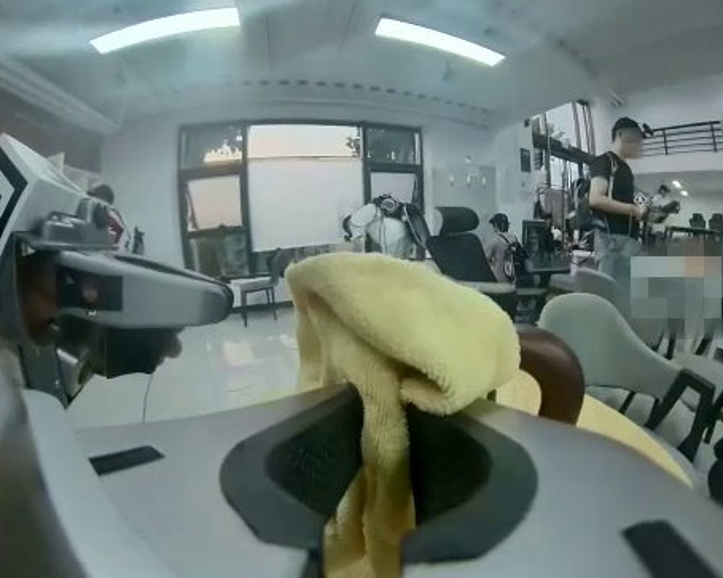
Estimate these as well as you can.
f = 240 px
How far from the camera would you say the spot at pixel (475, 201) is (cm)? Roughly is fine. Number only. 304
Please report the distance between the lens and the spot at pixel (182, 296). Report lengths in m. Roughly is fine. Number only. 0.12
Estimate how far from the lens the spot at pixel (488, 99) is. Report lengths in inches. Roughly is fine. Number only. 103
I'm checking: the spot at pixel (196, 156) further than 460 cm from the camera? No.
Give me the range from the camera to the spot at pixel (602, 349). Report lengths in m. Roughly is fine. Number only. 0.47
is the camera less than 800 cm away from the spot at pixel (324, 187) Yes.
